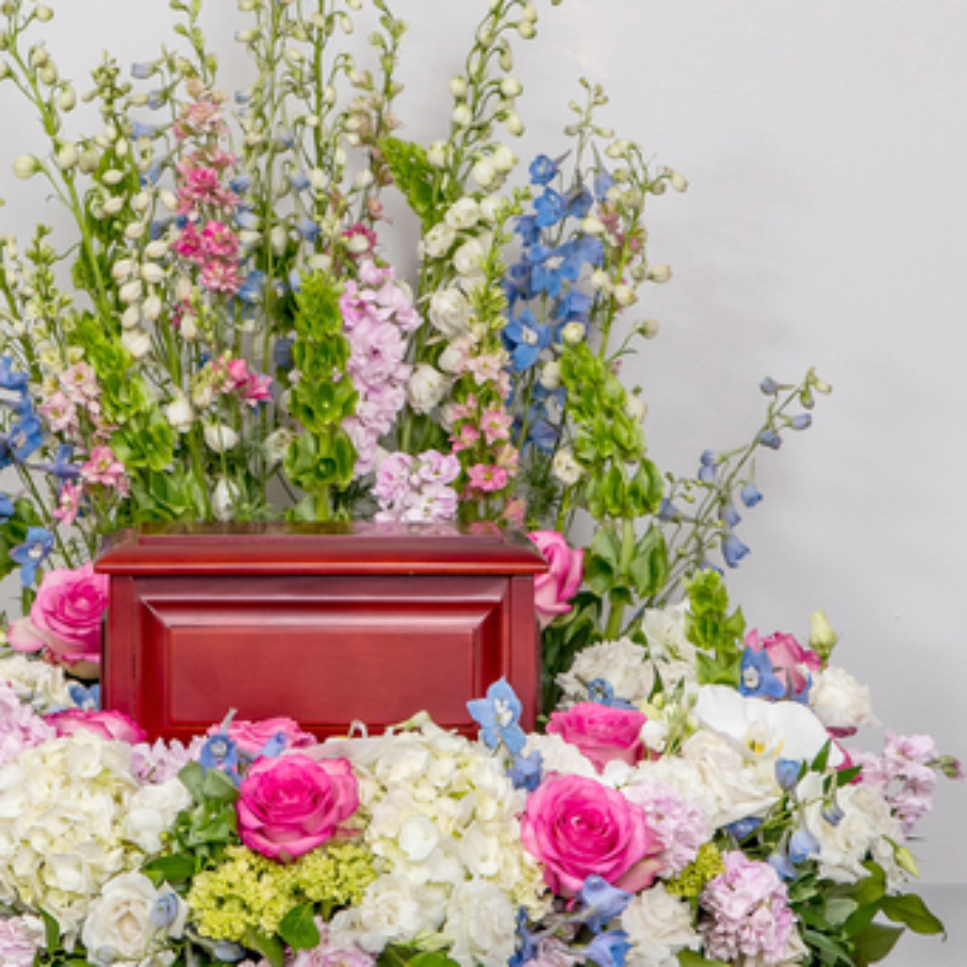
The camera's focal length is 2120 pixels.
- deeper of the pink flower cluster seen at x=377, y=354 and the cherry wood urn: the pink flower cluster
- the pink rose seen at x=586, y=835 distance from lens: 104 cm
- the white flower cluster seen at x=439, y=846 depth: 104 cm
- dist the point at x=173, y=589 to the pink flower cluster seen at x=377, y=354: 26 cm
